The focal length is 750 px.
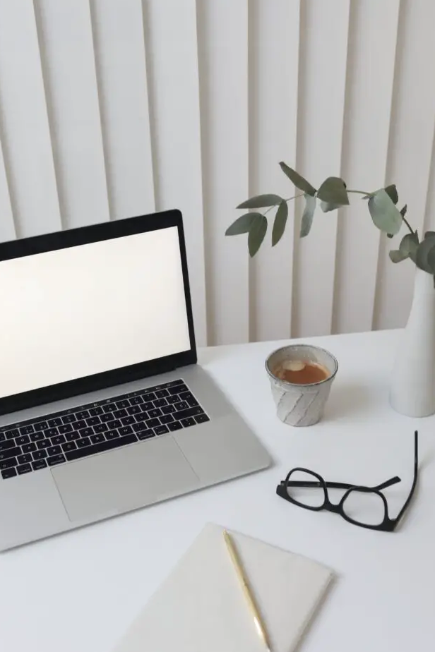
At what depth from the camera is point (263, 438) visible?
982 mm

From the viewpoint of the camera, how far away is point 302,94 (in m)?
1.53

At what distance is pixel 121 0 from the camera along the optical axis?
1.36 meters

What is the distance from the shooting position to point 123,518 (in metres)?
0.85

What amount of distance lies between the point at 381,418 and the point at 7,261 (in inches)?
21.1

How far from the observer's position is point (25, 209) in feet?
5.01

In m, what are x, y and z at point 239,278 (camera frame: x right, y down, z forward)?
(0.05, -0.11, 1.68)

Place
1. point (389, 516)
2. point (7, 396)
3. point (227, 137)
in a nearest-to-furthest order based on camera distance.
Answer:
point (389, 516), point (7, 396), point (227, 137)

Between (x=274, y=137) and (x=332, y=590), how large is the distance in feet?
3.36

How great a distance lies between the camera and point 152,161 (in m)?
1.52

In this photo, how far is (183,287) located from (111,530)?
38 centimetres

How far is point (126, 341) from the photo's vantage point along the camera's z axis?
1067mm

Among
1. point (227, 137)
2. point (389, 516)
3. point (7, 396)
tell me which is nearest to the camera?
point (389, 516)

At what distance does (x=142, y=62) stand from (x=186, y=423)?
2.50 feet

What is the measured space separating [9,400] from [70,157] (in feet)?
2.11

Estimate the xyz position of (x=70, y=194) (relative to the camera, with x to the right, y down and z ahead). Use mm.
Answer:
(-301, -269, 1528)

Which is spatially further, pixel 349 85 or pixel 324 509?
pixel 349 85

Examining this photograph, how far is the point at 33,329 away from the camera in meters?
1.01

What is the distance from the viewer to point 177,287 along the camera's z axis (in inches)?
42.4

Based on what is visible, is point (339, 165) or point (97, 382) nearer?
point (97, 382)

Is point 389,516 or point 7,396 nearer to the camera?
point 389,516

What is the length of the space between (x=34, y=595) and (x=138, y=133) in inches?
38.5

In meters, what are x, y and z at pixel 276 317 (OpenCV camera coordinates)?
(0.14, -0.02, 1.77)
